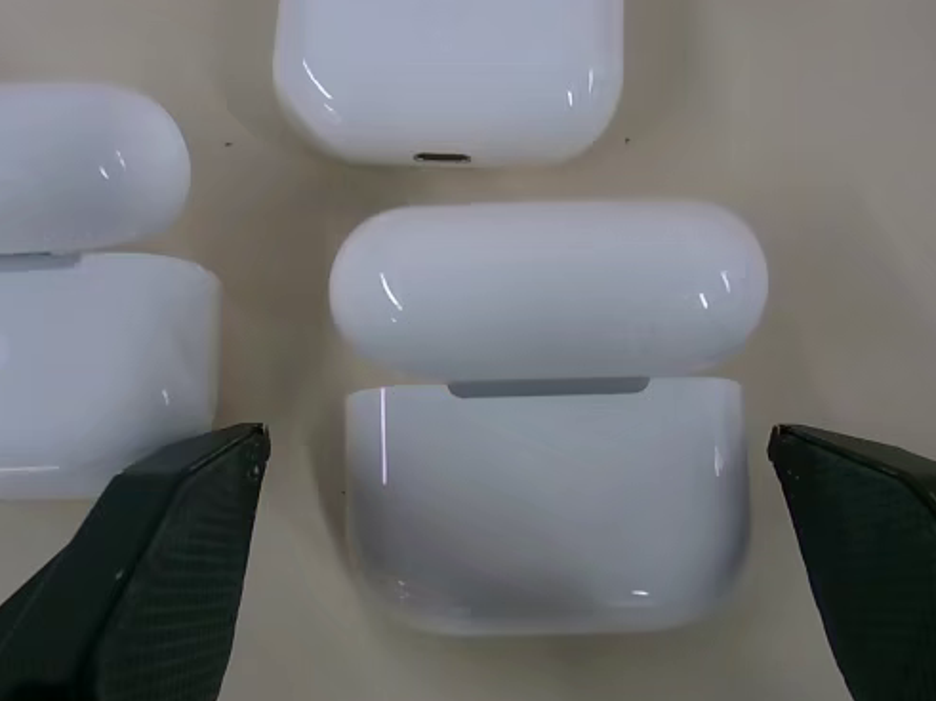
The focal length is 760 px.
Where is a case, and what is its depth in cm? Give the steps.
Location: (435, 46)
Edges: (275, 46), (622, 46)
Size in pixels = 622 − 275 = 347 px
True size ≈ 5.1 cm
Distance = focal length × true size / size in pixels = 760 × 5.1 / 347 = 11.2 cm
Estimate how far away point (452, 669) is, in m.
0.104
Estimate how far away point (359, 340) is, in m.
0.089
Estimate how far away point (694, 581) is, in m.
0.087
